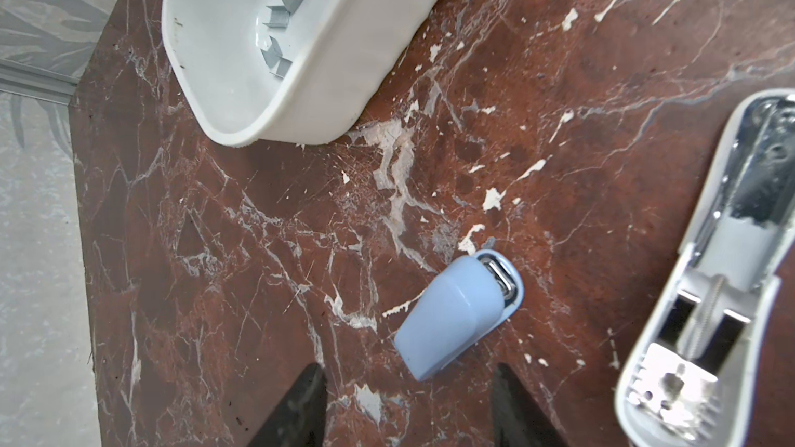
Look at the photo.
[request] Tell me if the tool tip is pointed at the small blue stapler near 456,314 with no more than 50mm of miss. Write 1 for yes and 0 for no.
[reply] 1
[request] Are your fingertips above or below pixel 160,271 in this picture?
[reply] Below.
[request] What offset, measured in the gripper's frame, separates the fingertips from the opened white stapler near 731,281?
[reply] 100mm right / 15mm up / 20mm forward.
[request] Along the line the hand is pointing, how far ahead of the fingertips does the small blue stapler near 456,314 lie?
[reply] 34mm.
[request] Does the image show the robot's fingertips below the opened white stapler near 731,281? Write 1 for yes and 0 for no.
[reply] 1.
